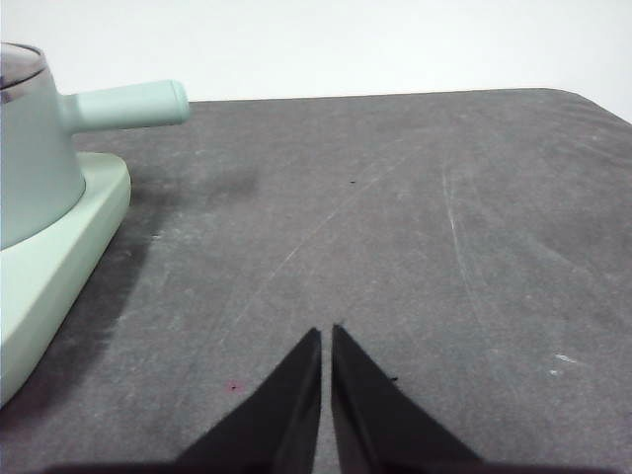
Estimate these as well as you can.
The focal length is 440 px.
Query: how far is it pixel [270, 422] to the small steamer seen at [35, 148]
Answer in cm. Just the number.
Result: 26.9
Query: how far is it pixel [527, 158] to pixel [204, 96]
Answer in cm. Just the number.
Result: 47.1
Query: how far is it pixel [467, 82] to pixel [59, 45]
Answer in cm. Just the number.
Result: 60.9
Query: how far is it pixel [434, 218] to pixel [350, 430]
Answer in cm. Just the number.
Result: 32.5
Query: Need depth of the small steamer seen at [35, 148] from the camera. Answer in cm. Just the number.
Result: 27.0
